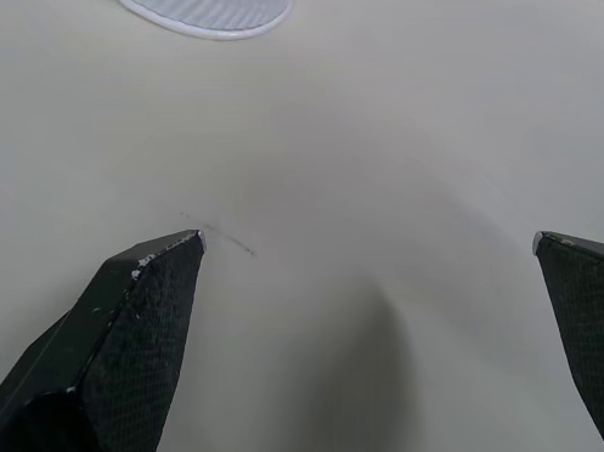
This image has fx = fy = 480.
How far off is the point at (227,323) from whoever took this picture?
About 11.2 cm.
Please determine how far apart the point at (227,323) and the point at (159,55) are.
About 9.0 cm, straight-line.
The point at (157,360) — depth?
The camera is 7.7 cm from the point at (157,360).
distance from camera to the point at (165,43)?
I'd estimate 15.6 cm.
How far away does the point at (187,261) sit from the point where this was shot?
It's 9.3 cm away.
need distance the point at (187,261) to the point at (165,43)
Straight line: 9.4 cm.
